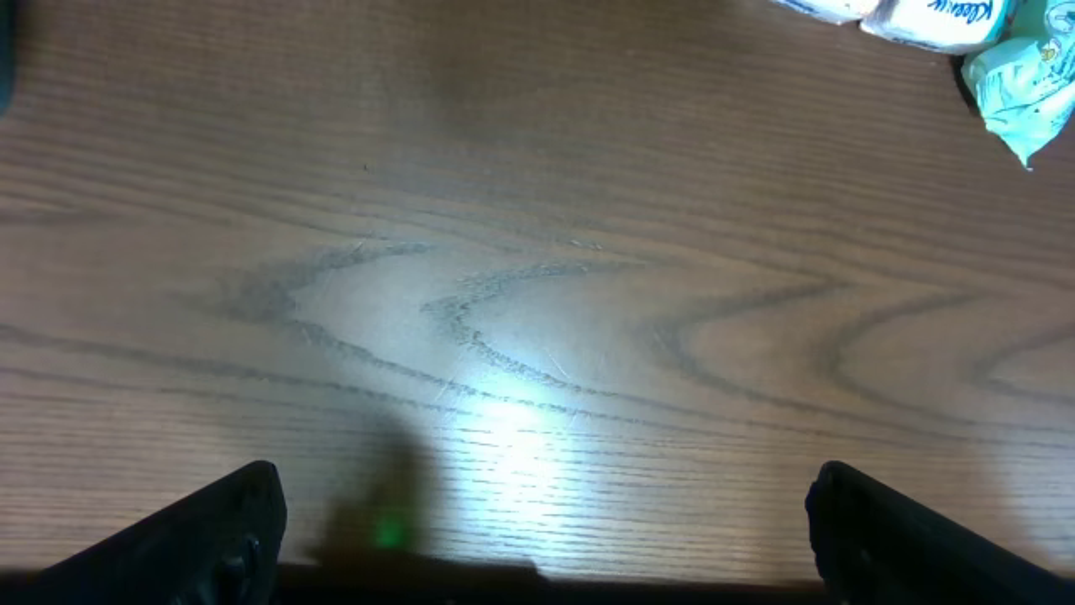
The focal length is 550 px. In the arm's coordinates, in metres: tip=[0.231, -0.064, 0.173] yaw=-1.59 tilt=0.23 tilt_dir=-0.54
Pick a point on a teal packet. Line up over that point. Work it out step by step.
Teal packet: pixel (1017, 74)
Spot straight below the gripper: (496, 279)
Gap right in the image ≈ 0.237 m
Gap up in the image ≈ 0.097 m
Image right, in the arm's axes = (cos(yaw), sin(yaw)) = (cos(-1.59), sin(-1.59)) = (-0.019, -1.000)
Image up, in the arm's axes = (-sin(yaw), cos(yaw)) = (1.000, -0.019)
Move = gap right · image right + gap up · image up = 0.237 · (-0.019, -1.000) + 0.097 · (1.000, -0.019) = (0.092, -0.239) m
Target = tip + move = (0.231, -0.064) + (0.092, -0.239) = (0.323, -0.303) m
Distance to move = √(0.092² + (-0.239)²) = 0.256 m
Lined up already (within 0.02 m)? 0.256 ≥ 0.02, so no
